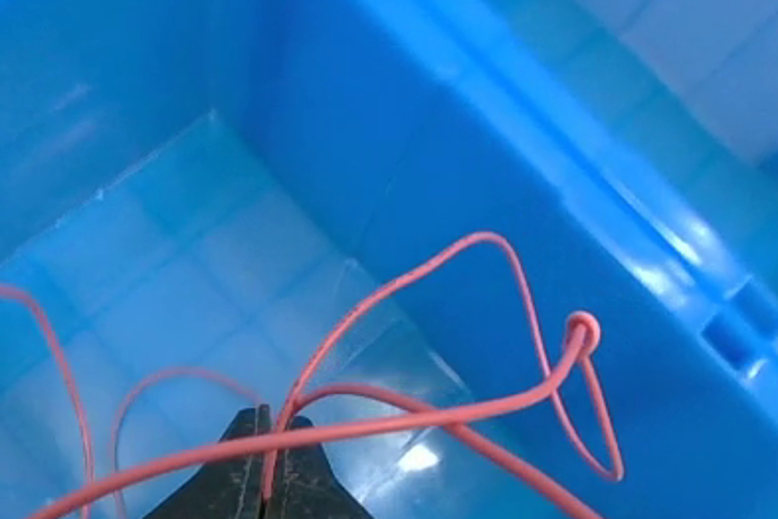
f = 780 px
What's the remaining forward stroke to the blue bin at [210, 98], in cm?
15.2 cm

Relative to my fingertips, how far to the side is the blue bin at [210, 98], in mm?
Left by 27 mm

